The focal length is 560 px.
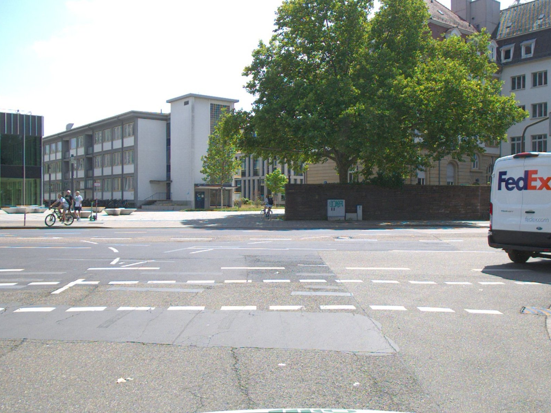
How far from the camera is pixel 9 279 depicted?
1070 cm

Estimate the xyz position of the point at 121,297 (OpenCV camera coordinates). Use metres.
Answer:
(-2.37, 1.34, 8.58)

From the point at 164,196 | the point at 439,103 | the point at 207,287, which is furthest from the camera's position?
the point at 164,196

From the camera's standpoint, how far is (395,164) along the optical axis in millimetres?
41210

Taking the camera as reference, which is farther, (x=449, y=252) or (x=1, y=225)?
(x=1, y=225)

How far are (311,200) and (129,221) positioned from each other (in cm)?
1194

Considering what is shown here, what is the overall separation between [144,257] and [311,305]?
7.37 m

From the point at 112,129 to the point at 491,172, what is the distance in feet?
221

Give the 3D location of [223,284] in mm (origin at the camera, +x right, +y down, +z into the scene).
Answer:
(-929, 1317, 9926)

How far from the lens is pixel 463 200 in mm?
38354

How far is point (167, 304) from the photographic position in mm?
8081

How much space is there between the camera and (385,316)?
7.48m

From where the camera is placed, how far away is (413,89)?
32580mm

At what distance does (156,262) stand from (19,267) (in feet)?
9.76

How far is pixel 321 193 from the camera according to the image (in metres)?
37.3

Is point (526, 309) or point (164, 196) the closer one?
point (526, 309)

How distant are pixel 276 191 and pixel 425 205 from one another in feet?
141

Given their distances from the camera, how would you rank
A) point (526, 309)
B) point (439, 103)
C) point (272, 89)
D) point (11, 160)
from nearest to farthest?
point (526, 309) → point (439, 103) → point (272, 89) → point (11, 160)

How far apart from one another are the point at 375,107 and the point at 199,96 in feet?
122

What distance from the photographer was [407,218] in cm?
3799

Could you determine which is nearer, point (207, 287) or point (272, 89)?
point (207, 287)

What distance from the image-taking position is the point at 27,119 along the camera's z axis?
6219 centimetres

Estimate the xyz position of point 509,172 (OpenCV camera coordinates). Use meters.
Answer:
(5.39, -0.75, 12.71)
